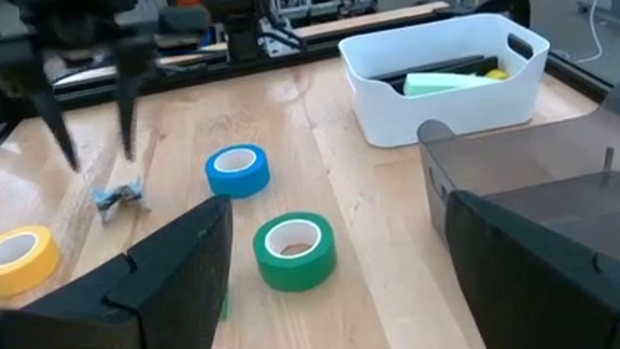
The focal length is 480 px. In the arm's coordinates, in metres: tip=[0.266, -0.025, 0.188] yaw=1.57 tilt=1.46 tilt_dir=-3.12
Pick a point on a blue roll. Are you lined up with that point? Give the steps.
Blue roll: pixel (236, 168)
Going straight down, the gripper lands: below the picture
Offset right in the picture: about -0.094 m
Offset up in the picture: about 0.316 m
Picture right, in the arm's axes = (cos(yaw), sin(yaw)) = (cos(1.57), sin(1.57)) = (0.001, 1.000)
Picture up, in the arm's axes = (-sin(yaw), cos(yaw)) = (-1.000, 0.001)
Move = offset right * picture right + offset up * picture up = -0.094 * (0.001, 1.000) + 0.316 * (-1.000, 0.001) = (-0.316, -0.094) m
Target = tip + move = (0.266, -0.025) + (-0.316, -0.094) = (-0.050, -0.119) m
Length of the move = sqrt((-0.316)^2 + (-0.094)^2) = 0.330 m
Lined up (within 0.02 m)? 0.330 >= 0.02, so no
